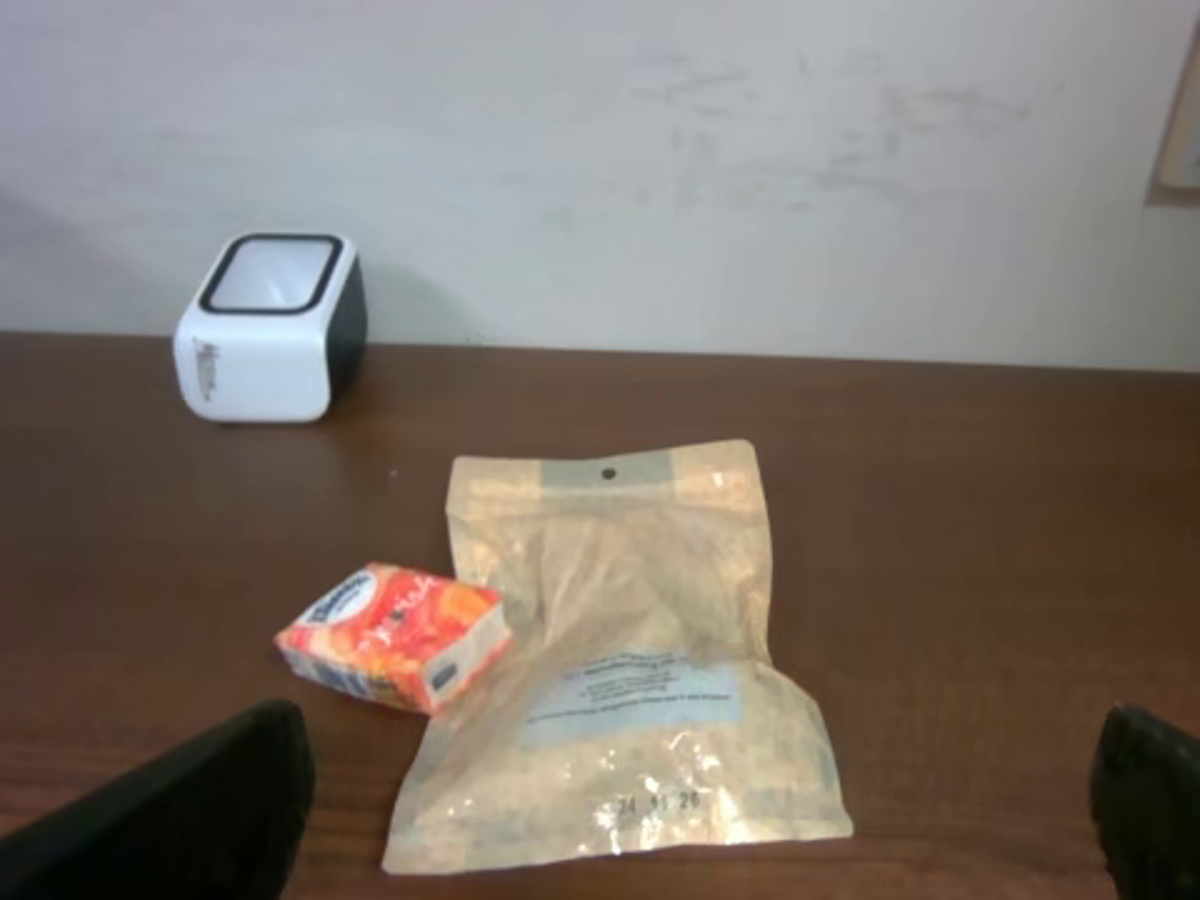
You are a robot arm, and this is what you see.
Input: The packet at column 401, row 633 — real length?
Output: Probably 3.0 in.
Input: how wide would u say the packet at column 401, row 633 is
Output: About 2.0 in.
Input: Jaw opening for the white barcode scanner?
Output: 4.6 in or so.
